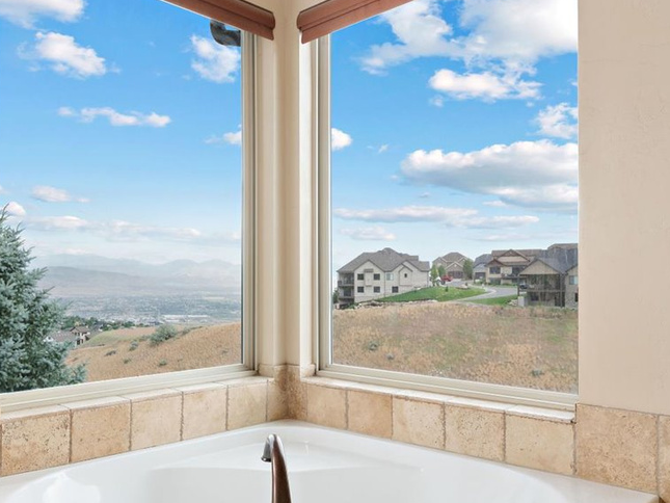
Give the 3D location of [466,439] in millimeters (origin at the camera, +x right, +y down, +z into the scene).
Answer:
(438, 629, 2165)

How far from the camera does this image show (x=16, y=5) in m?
2.04

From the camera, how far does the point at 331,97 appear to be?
110 inches

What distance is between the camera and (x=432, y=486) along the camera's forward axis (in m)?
2.10

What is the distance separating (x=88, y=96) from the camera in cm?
225

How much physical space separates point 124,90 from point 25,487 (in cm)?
143

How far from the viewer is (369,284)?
2.66m

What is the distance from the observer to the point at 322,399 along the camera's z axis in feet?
8.47

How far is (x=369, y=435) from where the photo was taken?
2.40 meters

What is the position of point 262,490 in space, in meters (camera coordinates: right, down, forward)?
(-0.25, 0.81, 2.13)

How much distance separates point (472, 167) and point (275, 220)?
85cm

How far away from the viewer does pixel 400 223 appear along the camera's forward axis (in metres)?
2.57

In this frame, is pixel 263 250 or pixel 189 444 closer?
pixel 189 444

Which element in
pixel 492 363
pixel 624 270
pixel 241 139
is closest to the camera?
pixel 624 270

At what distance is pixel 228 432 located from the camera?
239 centimetres

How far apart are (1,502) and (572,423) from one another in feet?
5.39

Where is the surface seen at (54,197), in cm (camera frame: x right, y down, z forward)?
(-97, -19, 214)

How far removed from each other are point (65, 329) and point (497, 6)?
6.19 ft

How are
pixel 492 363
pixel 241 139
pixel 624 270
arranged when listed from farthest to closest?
pixel 241 139
pixel 492 363
pixel 624 270

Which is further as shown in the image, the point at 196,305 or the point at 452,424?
the point at 196,305

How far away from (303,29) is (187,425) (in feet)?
5.54

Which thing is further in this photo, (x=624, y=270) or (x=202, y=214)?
(x=202, y=214)

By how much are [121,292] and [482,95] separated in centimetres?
151
